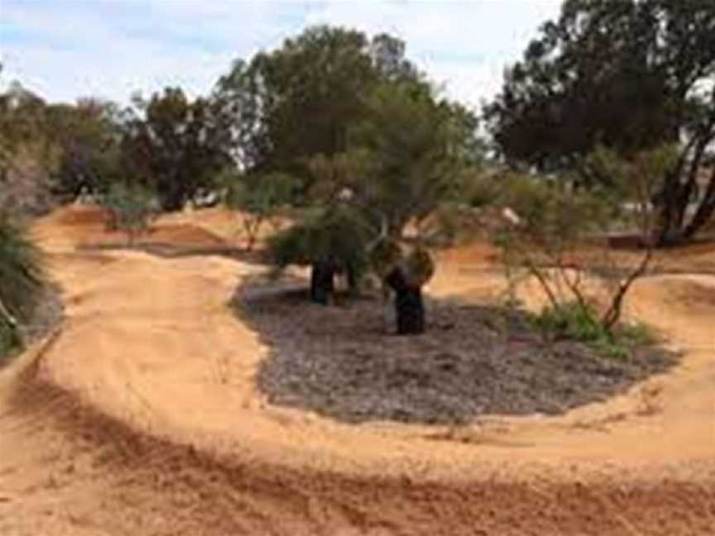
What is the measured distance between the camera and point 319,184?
28516 millimetres

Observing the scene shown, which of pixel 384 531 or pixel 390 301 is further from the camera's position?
pixel 390 301

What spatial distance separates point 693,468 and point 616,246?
2716 centimetres

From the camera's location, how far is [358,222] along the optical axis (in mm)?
21406

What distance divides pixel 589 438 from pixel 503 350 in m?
4.38

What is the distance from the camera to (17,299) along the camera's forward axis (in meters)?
19.3

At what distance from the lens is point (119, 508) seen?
1019 cm

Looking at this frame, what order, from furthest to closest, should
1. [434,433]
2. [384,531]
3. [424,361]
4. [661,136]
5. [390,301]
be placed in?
[661,136] > [390,301] > [424,361] > [434,433] > [384,531]

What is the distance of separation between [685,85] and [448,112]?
18.2 meters

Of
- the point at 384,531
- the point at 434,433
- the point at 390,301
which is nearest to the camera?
the point at 384,531

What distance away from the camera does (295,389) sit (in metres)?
13.6

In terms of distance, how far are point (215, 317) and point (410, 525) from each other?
1081cm

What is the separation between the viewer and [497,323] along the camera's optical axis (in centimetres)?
1814

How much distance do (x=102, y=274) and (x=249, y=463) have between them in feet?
64.3

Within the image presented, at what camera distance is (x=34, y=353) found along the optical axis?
16484 mm

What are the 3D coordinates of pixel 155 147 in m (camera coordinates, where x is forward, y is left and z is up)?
(60.12, 7.63, 4.54)

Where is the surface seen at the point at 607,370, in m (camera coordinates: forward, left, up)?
(14.84, -2.33, -0.96)

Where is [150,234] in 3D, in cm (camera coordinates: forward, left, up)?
(4722, 614, 99)

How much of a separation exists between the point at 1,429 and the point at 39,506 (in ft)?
8.94

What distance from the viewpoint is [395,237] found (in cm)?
1875

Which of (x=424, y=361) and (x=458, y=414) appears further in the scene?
(x=424, y=361)

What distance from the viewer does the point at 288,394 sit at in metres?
13.4

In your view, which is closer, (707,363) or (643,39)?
(707,363)
